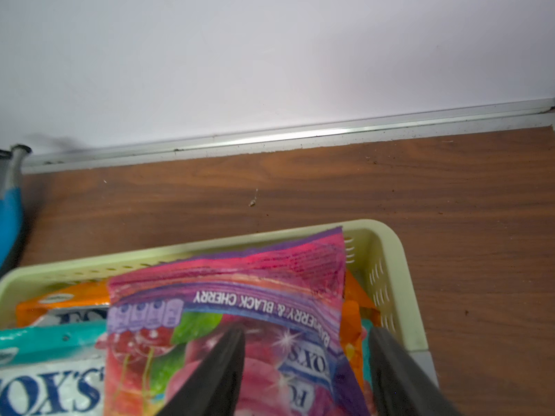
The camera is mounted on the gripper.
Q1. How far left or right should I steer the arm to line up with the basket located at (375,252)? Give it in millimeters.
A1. Approximately 48 mm right.

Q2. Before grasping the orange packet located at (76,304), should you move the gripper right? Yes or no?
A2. No

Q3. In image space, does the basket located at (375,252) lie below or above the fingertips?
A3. The basket located at (375,252) appears above the fingertips in the image.

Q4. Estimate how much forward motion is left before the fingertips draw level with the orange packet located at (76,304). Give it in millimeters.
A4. About 59 mm along the axis.

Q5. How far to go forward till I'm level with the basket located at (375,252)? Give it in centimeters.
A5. Approximately 5.6 cm.

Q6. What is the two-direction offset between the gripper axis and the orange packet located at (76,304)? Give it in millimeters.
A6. Move the gripper 161 mm left and 45 mm down.

